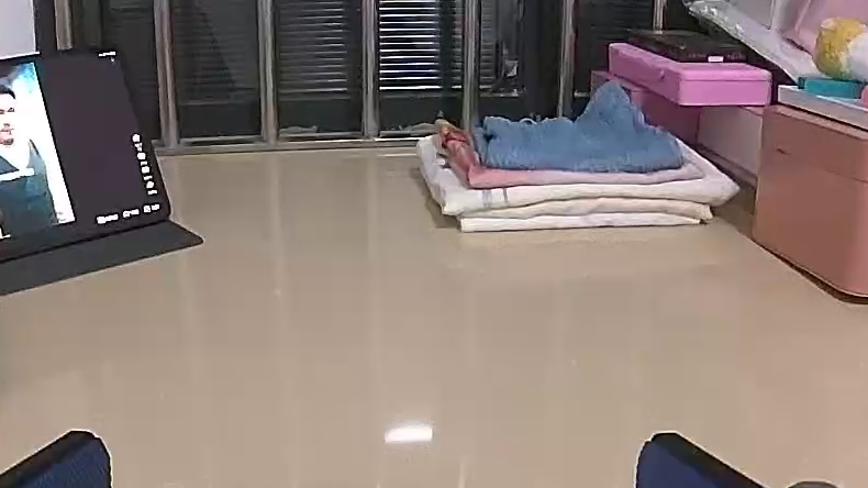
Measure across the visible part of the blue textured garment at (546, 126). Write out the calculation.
Actual size: about 17.6 cm
Edge pixels: (482, 126), (652, 126)
Size in the image = 652 - 482 = 170 px
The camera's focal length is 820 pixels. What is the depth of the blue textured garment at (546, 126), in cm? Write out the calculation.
Depth = focal length * actual size / size in the image = 820 * 17.6 / 170 = 84.9 cm
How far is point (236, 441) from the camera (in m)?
0.43
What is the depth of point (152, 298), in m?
0.61
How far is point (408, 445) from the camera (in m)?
0.43
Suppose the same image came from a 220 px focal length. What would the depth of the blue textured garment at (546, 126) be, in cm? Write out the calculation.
Depth = focal length * actual size / size in the image = 220 * 17.6 / 170 = 22.8 cm
